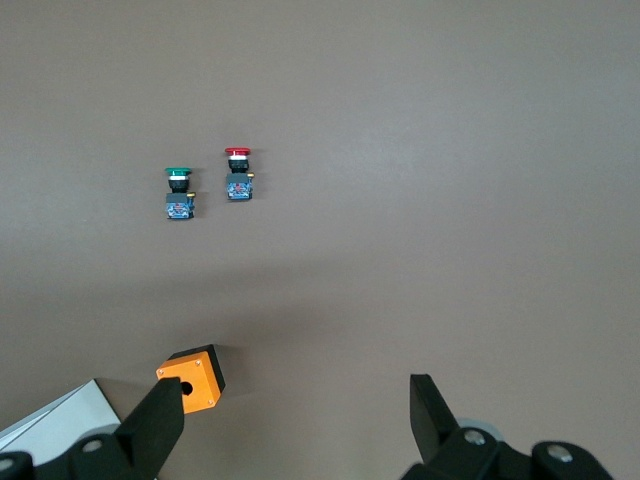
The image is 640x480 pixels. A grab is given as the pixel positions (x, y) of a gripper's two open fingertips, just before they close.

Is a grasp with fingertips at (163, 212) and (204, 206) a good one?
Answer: Yes

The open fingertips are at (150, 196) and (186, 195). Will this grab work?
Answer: No

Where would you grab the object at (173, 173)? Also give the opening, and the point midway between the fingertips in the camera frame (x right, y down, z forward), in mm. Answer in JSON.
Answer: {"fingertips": [[182, 164], [189, 221]], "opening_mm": 89, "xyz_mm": [-214, -76, 606]}

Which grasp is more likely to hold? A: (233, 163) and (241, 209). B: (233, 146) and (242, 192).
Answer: A

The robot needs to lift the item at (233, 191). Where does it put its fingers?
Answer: [[223, 186], [258, 186]]

